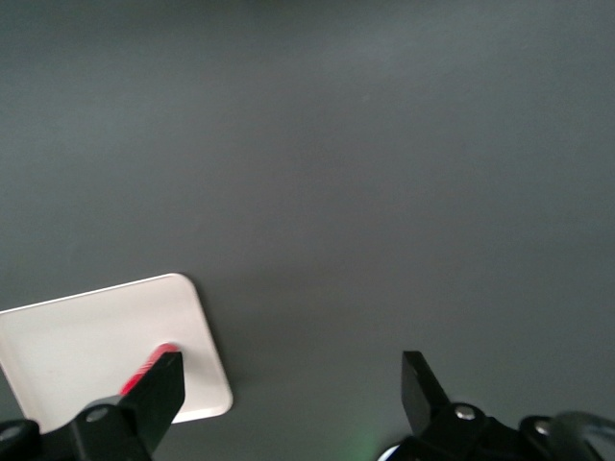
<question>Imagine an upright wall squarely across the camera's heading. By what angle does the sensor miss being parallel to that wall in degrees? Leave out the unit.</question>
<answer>77</answer>
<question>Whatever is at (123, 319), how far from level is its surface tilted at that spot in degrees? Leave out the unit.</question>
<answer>1</answer>
